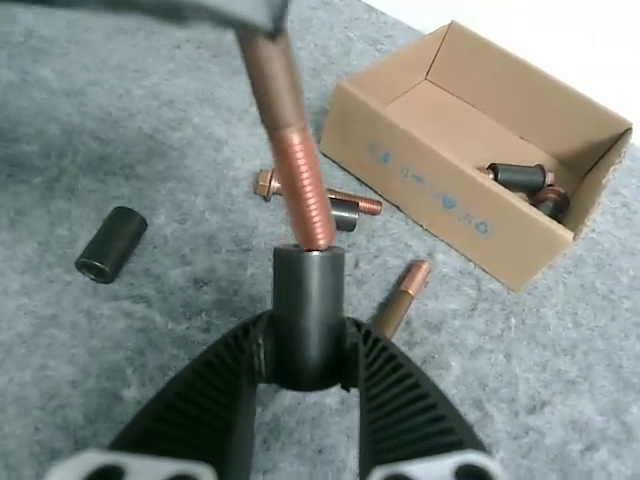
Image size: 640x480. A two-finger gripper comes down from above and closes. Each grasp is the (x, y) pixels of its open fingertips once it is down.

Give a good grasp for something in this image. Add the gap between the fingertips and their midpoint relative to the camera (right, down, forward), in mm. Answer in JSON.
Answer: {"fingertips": [[73, 235], [156, 258]], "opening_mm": 40, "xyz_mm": [-103, 3, 215]}

